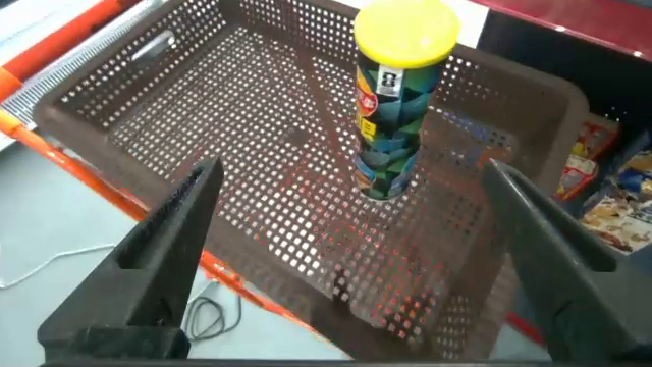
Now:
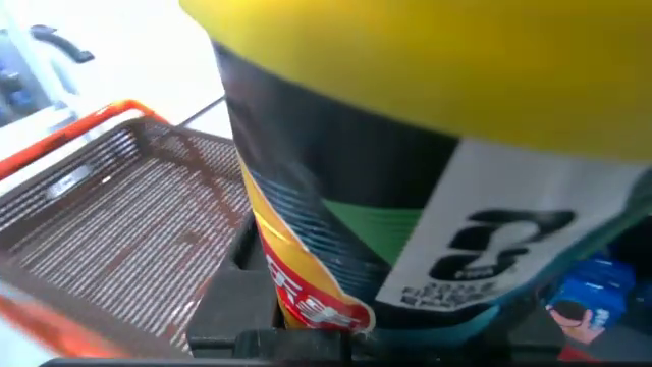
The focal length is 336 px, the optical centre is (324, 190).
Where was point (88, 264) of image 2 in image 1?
[183, 150]
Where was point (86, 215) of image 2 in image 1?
[175, 92]
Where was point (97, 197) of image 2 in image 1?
[184, 70]
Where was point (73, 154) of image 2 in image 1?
[156, 14]
